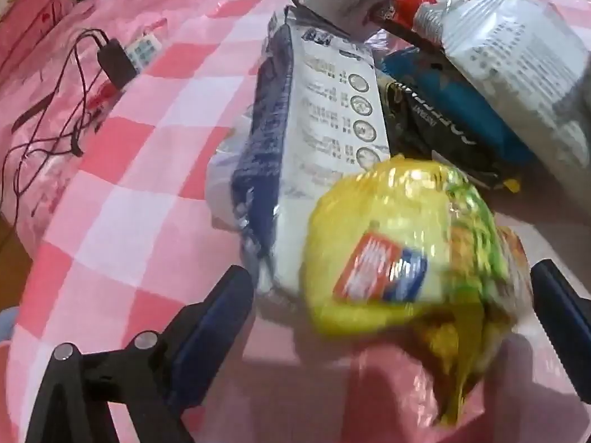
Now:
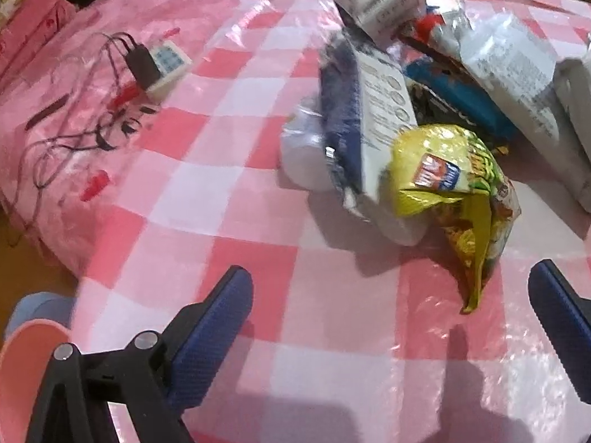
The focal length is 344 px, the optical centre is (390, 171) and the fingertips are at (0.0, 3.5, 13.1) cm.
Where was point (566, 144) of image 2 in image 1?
out of view
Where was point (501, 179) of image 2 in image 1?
[504, 267]
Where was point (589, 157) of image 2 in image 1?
out of view
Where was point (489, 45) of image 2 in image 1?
[490, 27]
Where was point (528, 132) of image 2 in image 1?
[548, 158]
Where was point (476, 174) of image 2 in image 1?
[459, 270]
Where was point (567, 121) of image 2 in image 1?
out of view
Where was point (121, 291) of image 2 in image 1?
[49, 341]
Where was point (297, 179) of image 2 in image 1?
[227, 222]
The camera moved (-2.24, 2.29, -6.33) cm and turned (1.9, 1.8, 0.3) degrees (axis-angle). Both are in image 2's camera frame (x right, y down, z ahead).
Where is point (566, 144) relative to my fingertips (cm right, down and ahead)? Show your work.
In image 1: out of view, so can't triangulate
Estimated depth ≈ 18.5 cm
Right of the camera ≈ 10.5 cm
Down from the camera ≈ -1.6 cm
From the fingertips = (right, down, depth) − fingertips = (10.5, -1.6, 18.5) − (0.0, 3.5, 13.1) = (10.5, -5.1, 5.4) cm
Between the fingers? no
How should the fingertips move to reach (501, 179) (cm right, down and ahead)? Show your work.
In image 1: (504, 267)
Lens distortion: small
Without the rotation = (504, 267) rotated by (-1.9, -1.8, -0.3) degrees = (494, 278)
Shift in y = 278 − 179 = 99 px
Pixels from centre = 278 − 171 = 107 px
Depth = (focal length × move down − pixels from centre × move ahead) / shift = (344 × 2.29 − 107 × (-6.33)) / 99 = (787.76 − (-677.31)) / 99 = 1465.07 / 99 = 14.8 cm
Right of the camera ≈ 5.0 cm
Down from the camera ≈ 0.4 cm
From the fingertips = (right, down, depth) − fingertips = (5.0, 0.4, 14.8) − (0.0, 3.5, 13.1) = (5.0, -3.1, 1.7) cm
Between the fingers? no
